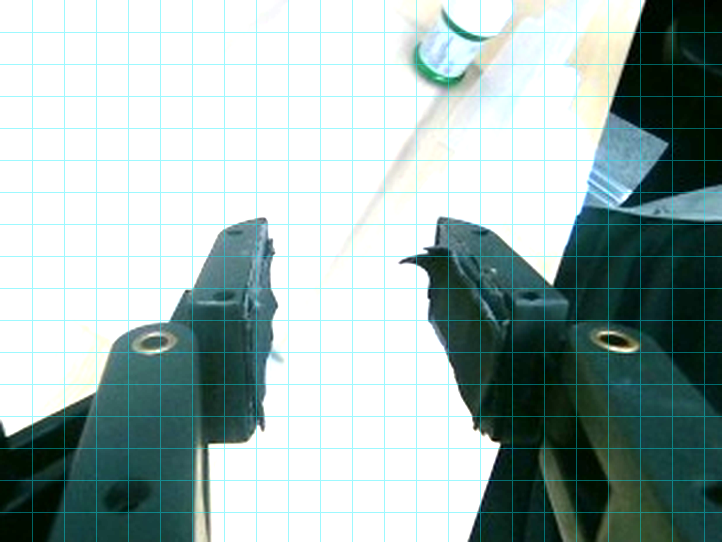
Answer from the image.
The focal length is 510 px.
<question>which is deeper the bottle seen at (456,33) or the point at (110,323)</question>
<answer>bottle seen at (456,33)</answer>
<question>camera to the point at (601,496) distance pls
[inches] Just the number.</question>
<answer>2.8</answer>
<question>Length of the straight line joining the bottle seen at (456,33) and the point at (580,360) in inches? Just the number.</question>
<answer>11.5</answer>
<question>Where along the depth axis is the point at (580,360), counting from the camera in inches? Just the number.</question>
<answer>2.9</answer>
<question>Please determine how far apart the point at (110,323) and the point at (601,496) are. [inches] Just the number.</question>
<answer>7.8</answer>
